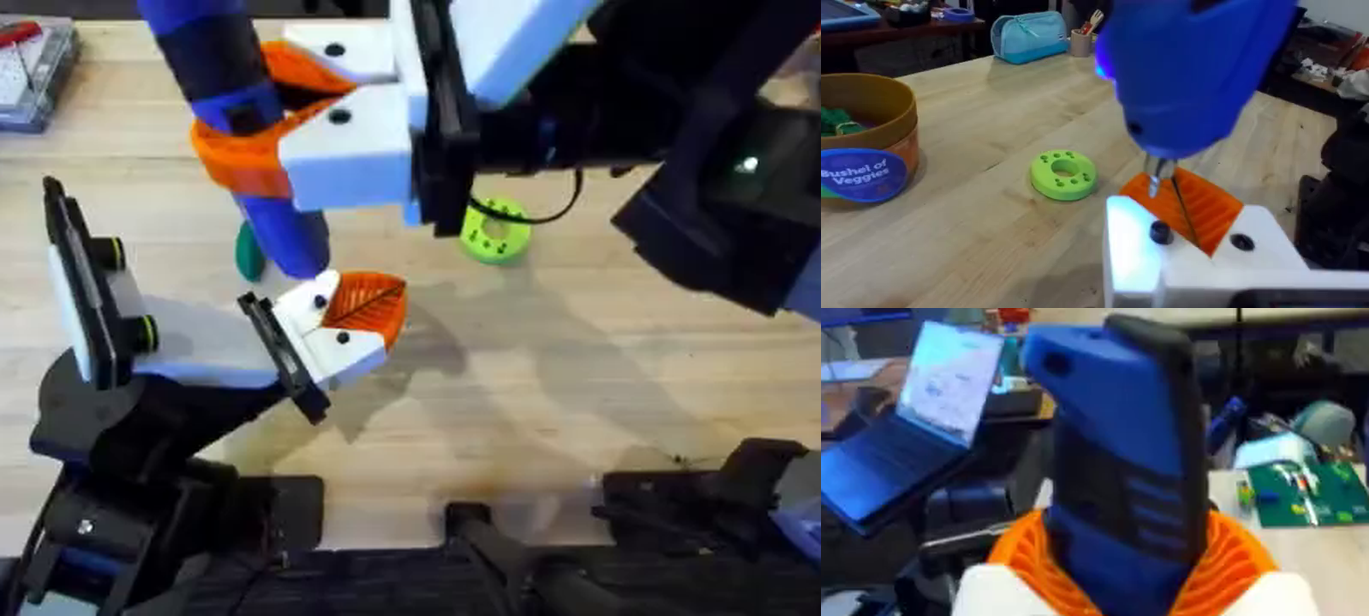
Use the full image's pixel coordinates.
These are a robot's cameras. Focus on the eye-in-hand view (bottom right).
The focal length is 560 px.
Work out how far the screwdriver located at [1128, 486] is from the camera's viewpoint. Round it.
About 0.16 m.

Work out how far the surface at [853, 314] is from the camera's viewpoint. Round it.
About 1.82 m.

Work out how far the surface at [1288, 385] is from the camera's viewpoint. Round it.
About 2.23 m.

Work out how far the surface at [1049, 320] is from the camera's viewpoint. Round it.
About 2.31 m.

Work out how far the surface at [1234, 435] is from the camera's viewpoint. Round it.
About 1.11 m.

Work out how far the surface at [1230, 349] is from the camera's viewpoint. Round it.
About 2.77 m.

